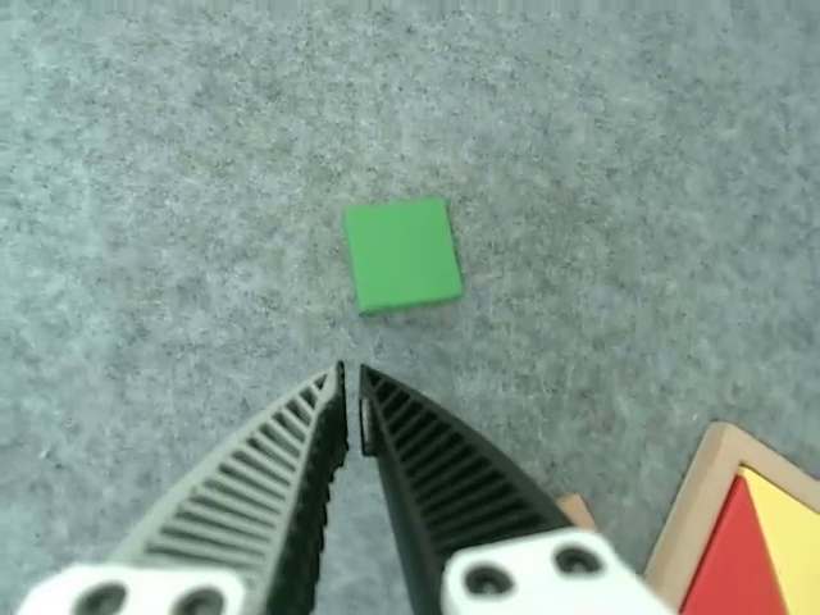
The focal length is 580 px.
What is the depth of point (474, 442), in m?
0.100
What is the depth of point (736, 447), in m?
0.189
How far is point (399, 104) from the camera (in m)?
0.183
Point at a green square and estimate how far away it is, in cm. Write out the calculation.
Location: (402, 253)
Edges: (394, 201), (412, 306)
Size in pixels = sqrt((412 - 394)^2 + (306 - 201)^2) = 107 px
Real size ≈ 3.2 cm
Distance = focal length * real size / size in pixels = 580 * 3.2 / 107 = 17.3 cm
